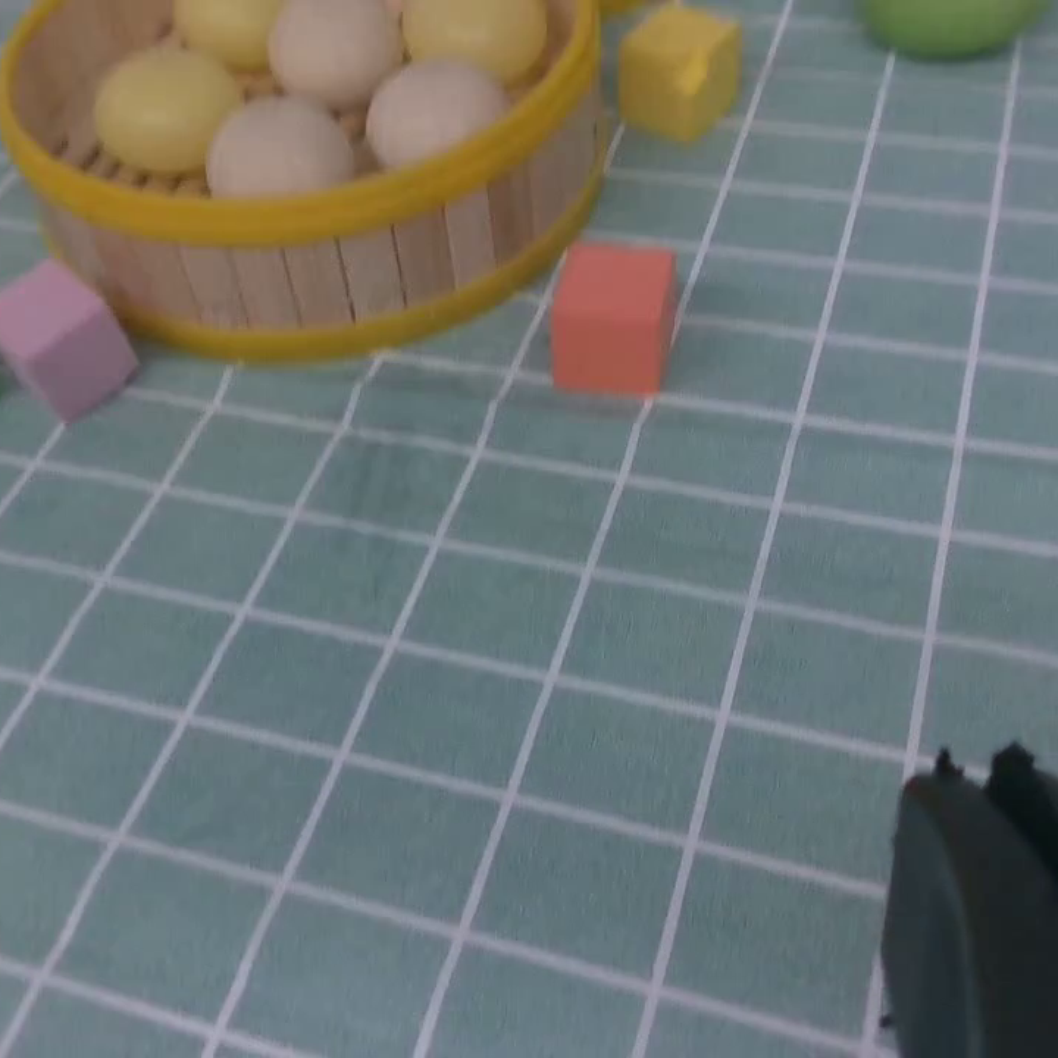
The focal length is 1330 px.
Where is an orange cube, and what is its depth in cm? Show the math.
Pixel: (610, 332)
Edges: (606, 393), (619, 245)
Size in pixels = √((619 − 606)² + (393 − 245)²) = 149 px
True size ≈ 4.9 cm
Distance = focal length × true size ÷ size in pixels = 1330 × 4.9 ÷ 149 = 43.7 cm
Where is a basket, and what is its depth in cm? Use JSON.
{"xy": [303, 276], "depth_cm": 44.9}
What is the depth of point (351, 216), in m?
0.43
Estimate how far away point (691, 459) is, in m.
0.43
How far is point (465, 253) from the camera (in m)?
0.46
